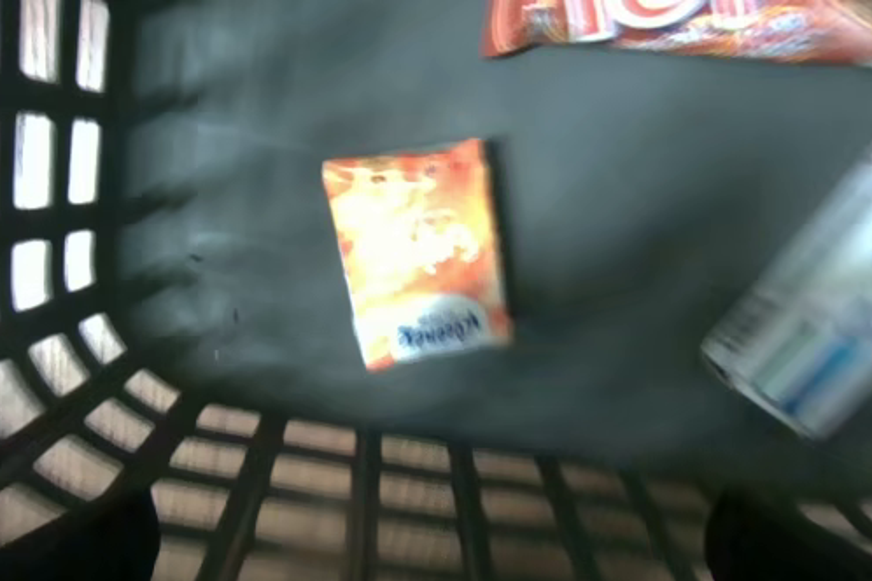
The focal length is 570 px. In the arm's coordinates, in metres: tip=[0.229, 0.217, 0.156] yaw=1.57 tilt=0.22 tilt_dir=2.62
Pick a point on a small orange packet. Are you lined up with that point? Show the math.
Small orange packet: pixel (408, 198)
Spot straight below the gripper: (389, 322)
Error right in the image ≈ 0.006 m
Error up in the image ≈ 0.045 m
Image right, in the arm's axes = (cos(yaw), sin(yaw)) = (cos(1.57), sin(1.57)) = (0.001, 1.000)
Image up, in the arm's axes = (-sin(yaw), cos(yaw)) = (-1.000, 0.001)
Move = error right * image right + error up * image up = 0.006 * (0.001, 1.000) + 0.045 * (-1.000, 0.001) = (-0.045, 0.006) m
Goal = tip + move = (0.229, 0.217) + (-0.045, 0.006) = (0.184, 0.223) m
Distance to move = sqrt((-0.045)^2 + 0.006^2) = 0.045 m
Lined up (within 0.02 m)? 0.045 >= 0.02, so no
